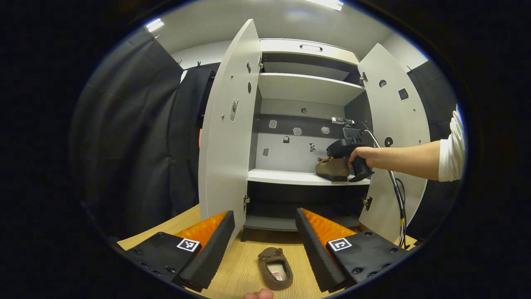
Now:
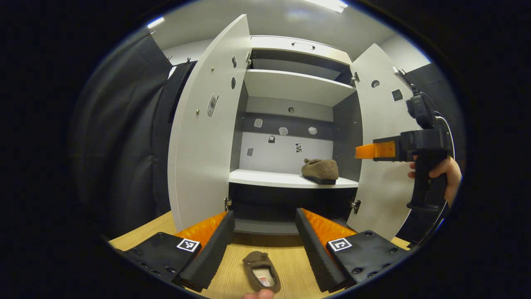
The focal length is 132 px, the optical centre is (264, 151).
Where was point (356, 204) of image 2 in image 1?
[367, 201]
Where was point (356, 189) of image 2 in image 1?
[367, 186]
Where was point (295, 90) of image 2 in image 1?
[306, 91]
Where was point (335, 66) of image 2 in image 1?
[343, 66]
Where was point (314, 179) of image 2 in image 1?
[327, 177]
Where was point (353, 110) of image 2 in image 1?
[363, 109]
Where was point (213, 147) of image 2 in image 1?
[235, 148]
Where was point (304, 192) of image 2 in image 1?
[318, 189]
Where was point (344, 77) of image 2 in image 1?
[353, 77]
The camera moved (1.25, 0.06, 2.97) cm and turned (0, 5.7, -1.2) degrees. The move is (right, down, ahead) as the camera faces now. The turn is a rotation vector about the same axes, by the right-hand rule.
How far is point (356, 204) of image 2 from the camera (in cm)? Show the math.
In image 1: (367, 201)
Lens distortion: too large to triangulate
Depth ≈ 41.8 cm
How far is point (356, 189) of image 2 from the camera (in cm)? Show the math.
In image 1: (367, 186)
Lens distortion: too large to triangulate
Depth ≈ 45.3 cm
